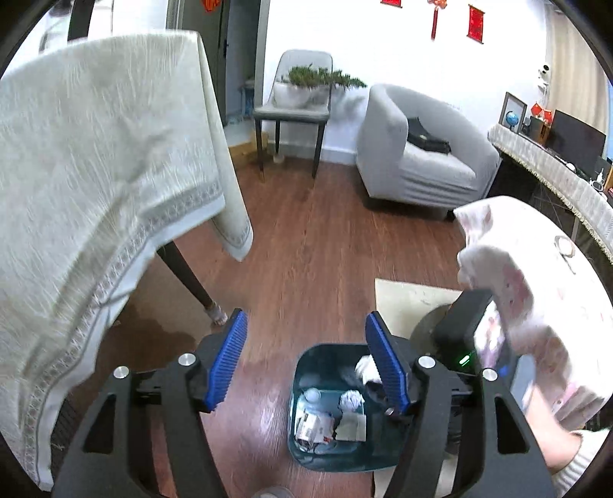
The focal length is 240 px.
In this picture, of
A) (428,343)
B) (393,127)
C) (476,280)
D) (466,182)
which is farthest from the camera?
(466,182)

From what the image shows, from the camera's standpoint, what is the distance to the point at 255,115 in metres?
1.068

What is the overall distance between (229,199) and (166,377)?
358 mm

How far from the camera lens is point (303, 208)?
3.796 ft

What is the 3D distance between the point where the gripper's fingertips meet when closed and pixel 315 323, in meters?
0.608

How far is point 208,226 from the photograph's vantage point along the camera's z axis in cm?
100.0

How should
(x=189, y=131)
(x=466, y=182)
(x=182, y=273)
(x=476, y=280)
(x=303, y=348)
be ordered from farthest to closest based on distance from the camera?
(x=466, y=182)
(x=303, y=348)
(x=182, y=273)
(x=476, y=280)
(x=189, y=131)

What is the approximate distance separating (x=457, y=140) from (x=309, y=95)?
0.898m

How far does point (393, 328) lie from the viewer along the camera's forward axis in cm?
70.6

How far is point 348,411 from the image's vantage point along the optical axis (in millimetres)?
488

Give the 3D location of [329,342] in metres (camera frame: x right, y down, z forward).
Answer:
(0.075, 0.264, 0.666)

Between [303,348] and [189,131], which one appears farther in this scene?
[303,348]

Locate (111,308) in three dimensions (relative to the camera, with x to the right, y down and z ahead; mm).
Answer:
(-211, 59, 187)

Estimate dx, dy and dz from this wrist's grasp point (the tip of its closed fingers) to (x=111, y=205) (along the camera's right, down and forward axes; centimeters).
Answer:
(-19.8, -8.4, 4.7)

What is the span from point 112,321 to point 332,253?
82.6cm

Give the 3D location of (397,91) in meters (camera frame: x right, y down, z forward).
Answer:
(0.569, -0.999, 1.112)

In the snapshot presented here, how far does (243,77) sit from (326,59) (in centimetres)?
179.0

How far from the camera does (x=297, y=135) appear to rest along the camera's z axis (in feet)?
5.116

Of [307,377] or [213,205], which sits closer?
[213,205]

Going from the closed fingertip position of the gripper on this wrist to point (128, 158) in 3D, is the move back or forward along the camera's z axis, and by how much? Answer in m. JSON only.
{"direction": "forward", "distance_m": 0.053}

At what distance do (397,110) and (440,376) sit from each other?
3.533ft

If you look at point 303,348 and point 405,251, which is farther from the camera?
point 405,251

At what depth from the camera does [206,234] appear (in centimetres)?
96.3

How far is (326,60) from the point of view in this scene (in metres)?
1.103

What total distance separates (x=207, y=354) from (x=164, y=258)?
417 mm

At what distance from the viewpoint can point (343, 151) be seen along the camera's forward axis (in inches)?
62.05

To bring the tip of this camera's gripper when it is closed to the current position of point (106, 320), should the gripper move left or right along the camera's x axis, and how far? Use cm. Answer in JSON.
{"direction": "left", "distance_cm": 21.1}
